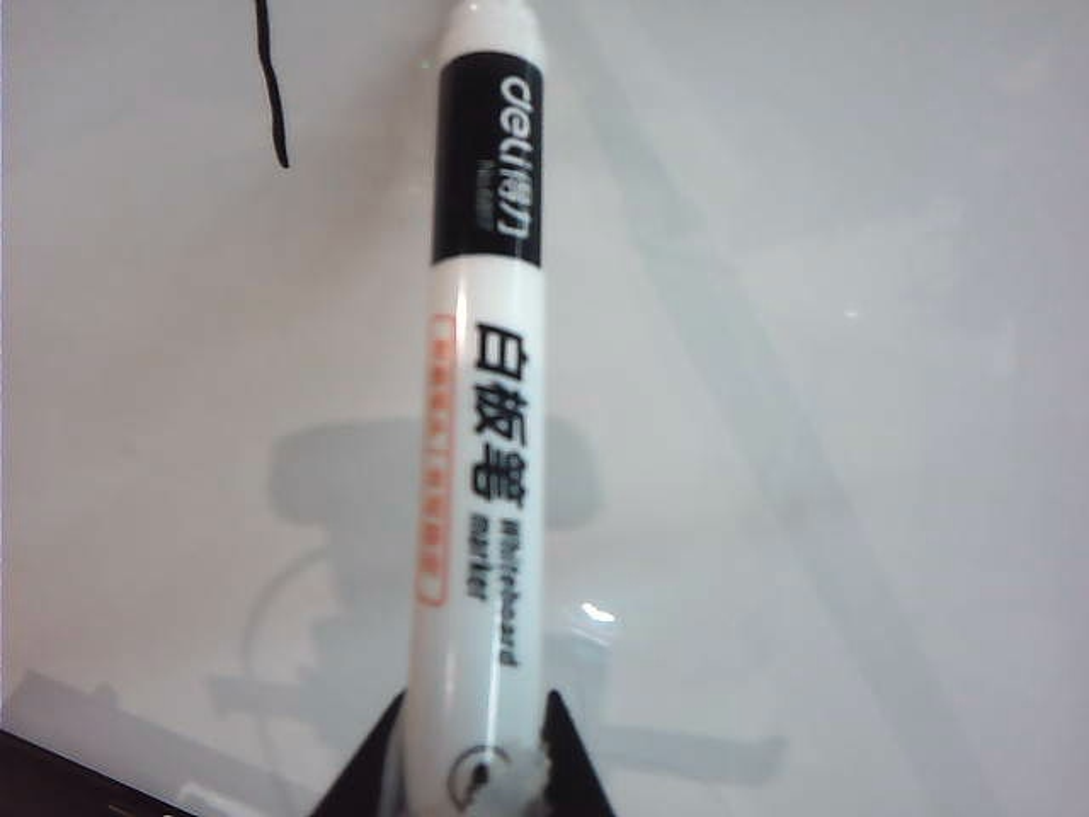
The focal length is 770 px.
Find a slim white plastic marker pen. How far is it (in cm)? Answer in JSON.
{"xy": [473, 702], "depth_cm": 8.5}
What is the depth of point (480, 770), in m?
0.081
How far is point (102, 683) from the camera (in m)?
0.362
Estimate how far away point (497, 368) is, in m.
0.098
